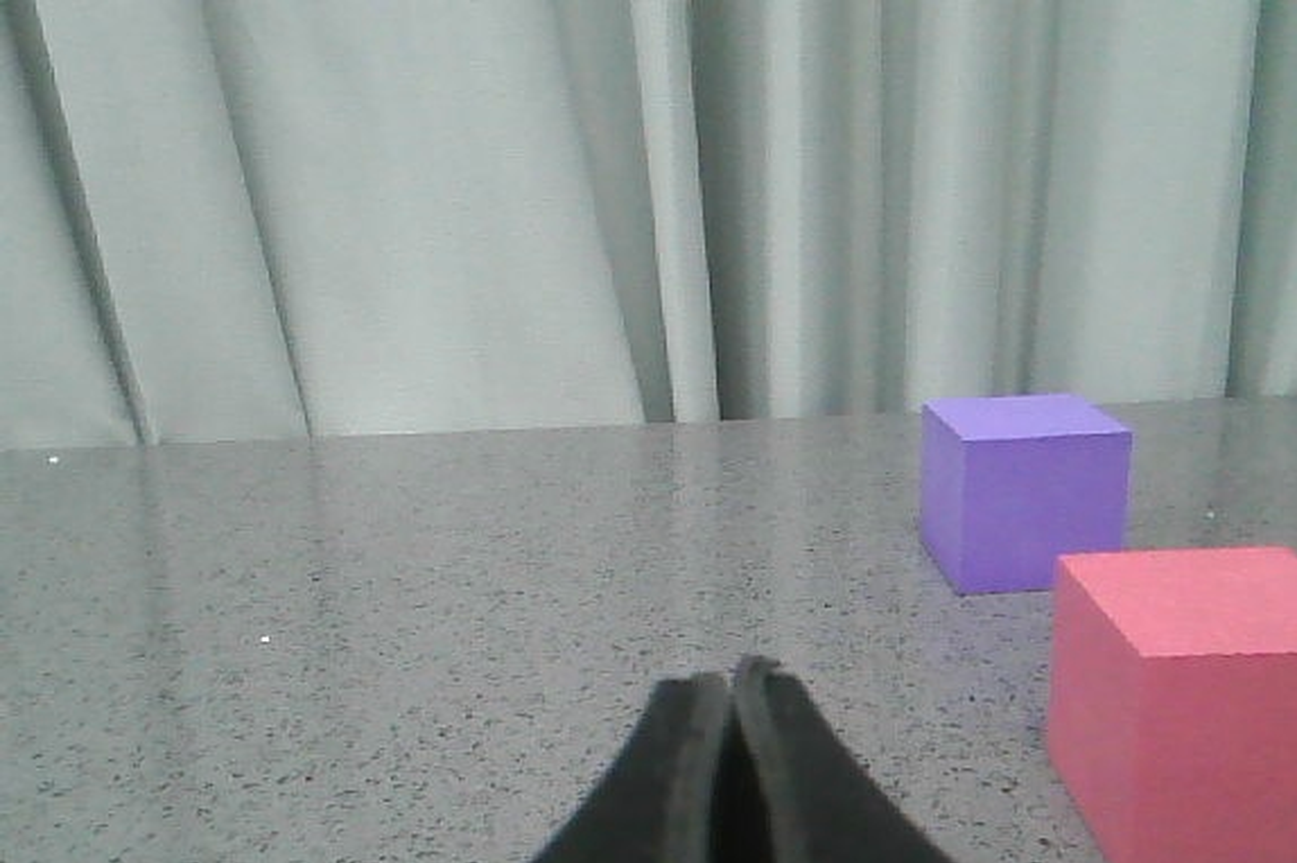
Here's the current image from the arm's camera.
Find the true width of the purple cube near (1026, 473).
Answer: The span of the purple cube near (1026, 473) from edge to edge is 77 millimetres.
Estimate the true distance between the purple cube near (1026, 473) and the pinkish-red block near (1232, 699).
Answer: The segment joining the purple cube near (1026, 473) and the pinkish-red block near (1232, 699) has a length of 166 millimetres.
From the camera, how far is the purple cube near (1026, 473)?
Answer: In this image, the depth of the purple cube near (1026, 473) is roughly 394 millimetres.
